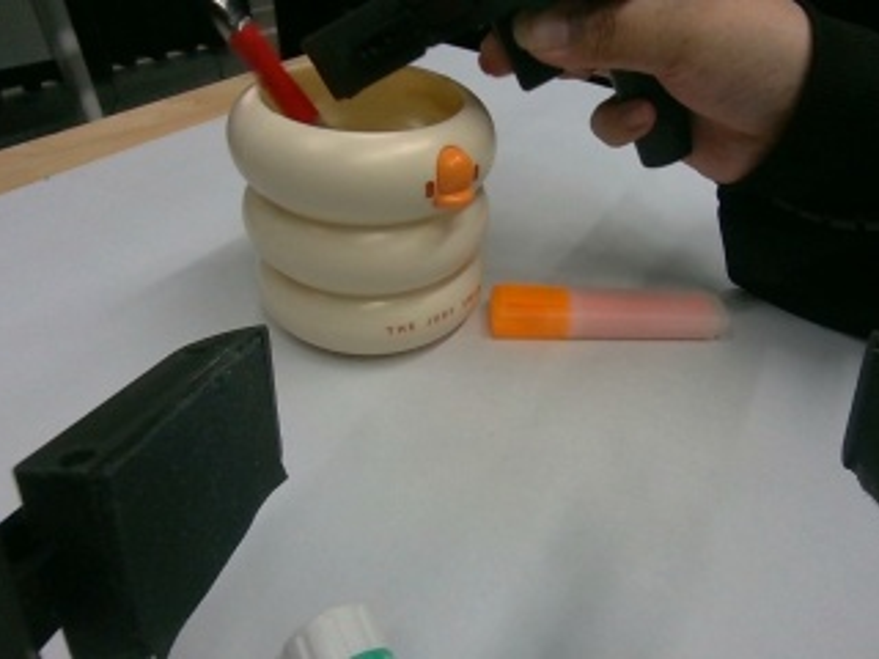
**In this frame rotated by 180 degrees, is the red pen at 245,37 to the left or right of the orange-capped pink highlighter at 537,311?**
right

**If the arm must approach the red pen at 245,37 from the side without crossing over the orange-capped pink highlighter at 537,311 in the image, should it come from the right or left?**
left

